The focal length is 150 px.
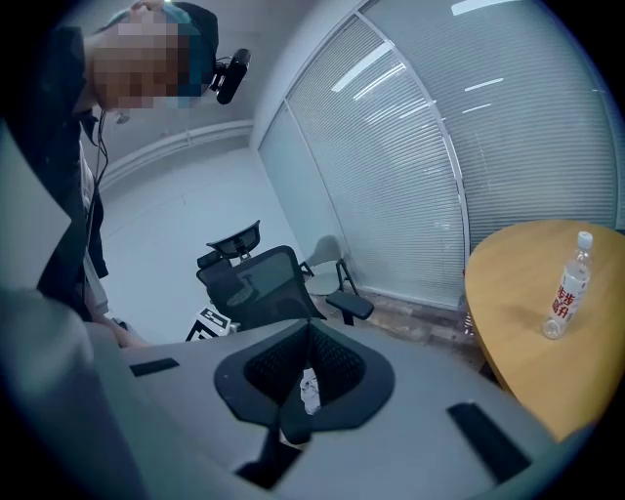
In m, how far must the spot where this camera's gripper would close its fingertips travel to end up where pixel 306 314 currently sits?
0.784

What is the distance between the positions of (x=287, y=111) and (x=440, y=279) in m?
2.244

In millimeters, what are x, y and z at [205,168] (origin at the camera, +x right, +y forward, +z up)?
(-1708, 1870, 1268)

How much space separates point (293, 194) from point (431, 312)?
81.38 inches

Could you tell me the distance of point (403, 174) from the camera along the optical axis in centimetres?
86.4

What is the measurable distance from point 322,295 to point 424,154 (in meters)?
1.274

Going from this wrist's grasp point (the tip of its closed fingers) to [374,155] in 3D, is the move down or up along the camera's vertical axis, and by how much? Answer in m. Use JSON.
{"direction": "up", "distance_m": 0.744}

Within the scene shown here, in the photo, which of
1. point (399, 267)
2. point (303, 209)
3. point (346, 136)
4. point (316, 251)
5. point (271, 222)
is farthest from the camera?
point (271, 222)

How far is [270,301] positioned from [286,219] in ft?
6.027

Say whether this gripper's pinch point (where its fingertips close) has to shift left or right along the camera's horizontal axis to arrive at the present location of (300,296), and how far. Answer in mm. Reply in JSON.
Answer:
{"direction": "left", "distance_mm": 69}

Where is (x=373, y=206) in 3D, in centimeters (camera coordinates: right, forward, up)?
(50.4, 116.9, 35.3)

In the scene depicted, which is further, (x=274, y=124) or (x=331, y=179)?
(x=274, y=124)

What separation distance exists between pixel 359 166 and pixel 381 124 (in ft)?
1.188

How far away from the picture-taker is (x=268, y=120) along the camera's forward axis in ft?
5.096

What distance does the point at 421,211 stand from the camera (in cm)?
88.6

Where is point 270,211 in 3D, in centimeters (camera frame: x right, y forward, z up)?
(-69.0, 231.8, 60.3)

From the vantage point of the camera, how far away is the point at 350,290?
5.975ft

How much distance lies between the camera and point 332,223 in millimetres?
1651

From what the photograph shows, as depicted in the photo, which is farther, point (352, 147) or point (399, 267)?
point (399, 267)

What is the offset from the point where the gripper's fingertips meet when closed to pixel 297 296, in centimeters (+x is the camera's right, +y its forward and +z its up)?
(-8.5, 71.6, -22.2)

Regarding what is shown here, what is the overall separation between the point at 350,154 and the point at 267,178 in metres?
1.653

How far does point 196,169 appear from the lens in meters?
1.812

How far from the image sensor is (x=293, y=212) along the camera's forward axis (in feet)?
7.142

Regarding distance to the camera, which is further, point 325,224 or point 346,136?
point 325,224

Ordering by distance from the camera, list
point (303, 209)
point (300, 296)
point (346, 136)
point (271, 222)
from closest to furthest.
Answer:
point (300, 296), point (346, 136), point (303, 209), point (271, 222)

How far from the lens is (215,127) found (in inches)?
59.15

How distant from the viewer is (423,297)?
113.3 centimetres
